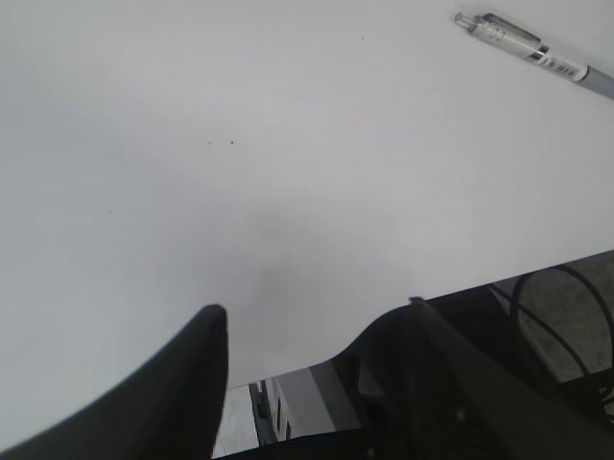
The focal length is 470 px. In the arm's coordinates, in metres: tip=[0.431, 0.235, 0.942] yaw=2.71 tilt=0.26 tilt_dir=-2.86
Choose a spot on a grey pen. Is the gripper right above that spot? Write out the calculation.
Grey pen: pixel (537, 53)
Going straight down, the gripper lands at: (257, 208)
Offset right in the picture ≈ 0.177 m
Offset up in the picture ≈ 0.095 m
Picture right, in the arm's axes = (cos(yaw), sin(yaw)) = (cos(2.71), sin(2.71)) = (-0.908, 0.418)
Picture up, in the arm's axes = (-sin(yaw), cos(yaw)) = (-0.418, -0.908)
Move = offset right * picture right + offset up * picture up = 0.177 * (-0.908, 0.418) + 0.095 * (-0.418, -0.908) = (-0.200, -0.012) m
Goal = tip + move = (0.431, 0.235) + (-0.200, -0.012) = (0.231, 0.223) m
Length of the move = sqrt((-0.200)^2 + (-0.012)^2) = 0.200 m
Lined up (within 0.02 m)? 0.200 >= 0.02, so no
